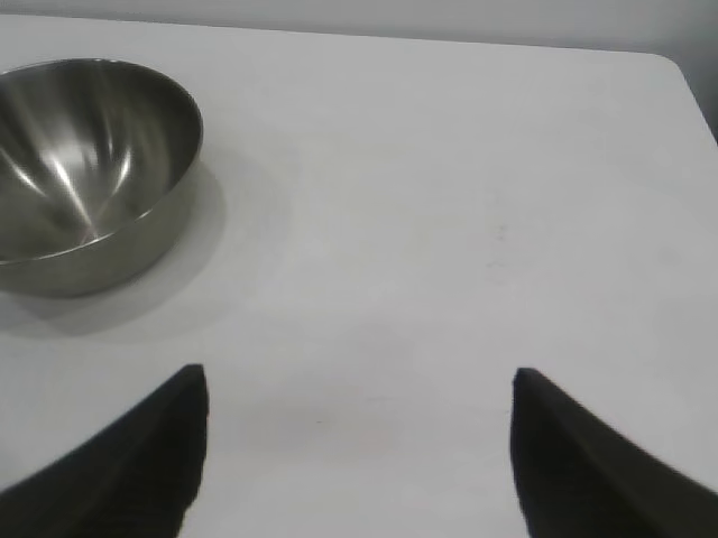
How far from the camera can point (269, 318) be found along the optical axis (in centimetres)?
39.6

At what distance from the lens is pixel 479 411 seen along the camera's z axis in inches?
13.88

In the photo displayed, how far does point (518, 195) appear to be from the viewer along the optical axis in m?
0.480

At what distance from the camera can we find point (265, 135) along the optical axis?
0.530 metres

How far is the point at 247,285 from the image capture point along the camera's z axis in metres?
0.415

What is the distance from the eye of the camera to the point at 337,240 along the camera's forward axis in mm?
445

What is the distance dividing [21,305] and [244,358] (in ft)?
0.537

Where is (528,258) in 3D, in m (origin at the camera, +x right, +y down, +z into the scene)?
(0.125, 0.001, 0.435)

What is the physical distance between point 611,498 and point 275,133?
489mm

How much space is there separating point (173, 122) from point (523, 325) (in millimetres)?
309

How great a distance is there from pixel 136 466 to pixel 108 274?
0.322 m

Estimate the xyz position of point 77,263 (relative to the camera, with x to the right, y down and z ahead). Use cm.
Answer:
(-17.1, 0.4, 35.0)

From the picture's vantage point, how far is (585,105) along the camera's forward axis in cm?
56.7

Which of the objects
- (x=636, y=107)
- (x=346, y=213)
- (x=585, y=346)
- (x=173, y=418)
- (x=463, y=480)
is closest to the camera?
(x=173, y=418)

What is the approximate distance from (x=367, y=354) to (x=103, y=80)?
1.009ft

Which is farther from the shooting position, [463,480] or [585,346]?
[585,346]

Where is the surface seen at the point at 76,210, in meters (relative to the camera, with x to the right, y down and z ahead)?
(-0.226, -0.037, 0.459)

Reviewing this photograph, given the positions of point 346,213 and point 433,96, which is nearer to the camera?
point 346,213

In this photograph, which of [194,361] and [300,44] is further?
[300,44]

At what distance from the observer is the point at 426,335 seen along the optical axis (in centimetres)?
38.9

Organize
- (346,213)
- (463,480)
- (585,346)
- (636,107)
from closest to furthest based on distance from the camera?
(463,480) < (585,346) < (346,213) < (636,107)

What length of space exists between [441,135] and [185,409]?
0.463m

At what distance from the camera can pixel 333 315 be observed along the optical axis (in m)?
0.398
